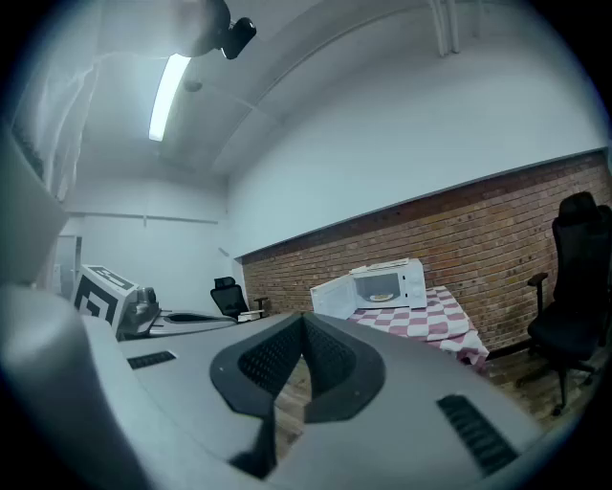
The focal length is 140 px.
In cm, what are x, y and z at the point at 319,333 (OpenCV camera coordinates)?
(0.8, 5.9, 8.5)

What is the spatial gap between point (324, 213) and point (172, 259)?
2.368 metres

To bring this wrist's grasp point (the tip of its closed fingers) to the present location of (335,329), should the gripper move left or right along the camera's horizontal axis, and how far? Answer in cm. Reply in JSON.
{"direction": "right", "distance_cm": 2.4}

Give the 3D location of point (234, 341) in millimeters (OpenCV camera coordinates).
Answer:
(-37, 51, 61)

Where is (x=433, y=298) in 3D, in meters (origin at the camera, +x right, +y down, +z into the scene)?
(0.771, 0.339, 0.685)

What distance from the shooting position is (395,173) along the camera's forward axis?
0.935 metres

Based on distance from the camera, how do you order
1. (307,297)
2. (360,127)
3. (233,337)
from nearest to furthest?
1. (233,337)
2. (360,127)
3. (307,297)

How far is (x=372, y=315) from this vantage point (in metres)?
0.752

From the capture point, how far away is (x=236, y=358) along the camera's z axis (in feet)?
0.160

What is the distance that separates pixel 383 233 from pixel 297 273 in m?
1.054

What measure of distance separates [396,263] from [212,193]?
10.308ft

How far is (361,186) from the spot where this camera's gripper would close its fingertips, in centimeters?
121.1

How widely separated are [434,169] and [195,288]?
3203 millimetres

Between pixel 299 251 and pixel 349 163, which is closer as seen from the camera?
pixel 349 163

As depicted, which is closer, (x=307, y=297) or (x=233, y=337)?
(x=233, y=337)

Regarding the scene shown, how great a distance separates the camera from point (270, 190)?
6.006ft

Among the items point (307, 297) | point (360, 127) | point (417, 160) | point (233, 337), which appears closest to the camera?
point (233, 337)

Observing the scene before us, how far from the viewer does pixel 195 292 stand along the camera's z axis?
1922 mm

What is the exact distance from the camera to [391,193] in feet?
3.161

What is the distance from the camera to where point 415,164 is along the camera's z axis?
840 mm

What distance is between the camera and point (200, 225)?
87.70 inches

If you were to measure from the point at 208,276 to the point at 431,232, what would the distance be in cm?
296.7

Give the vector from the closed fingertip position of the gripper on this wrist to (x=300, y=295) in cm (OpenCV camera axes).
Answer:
(-7.1, 57.9, 157.2)

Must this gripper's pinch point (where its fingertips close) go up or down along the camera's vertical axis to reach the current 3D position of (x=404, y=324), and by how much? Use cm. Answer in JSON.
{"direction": "down", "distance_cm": 32.5}

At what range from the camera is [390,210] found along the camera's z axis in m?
1.087

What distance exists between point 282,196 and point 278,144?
79.6 centimetres

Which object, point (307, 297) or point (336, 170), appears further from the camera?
point (307, 297)
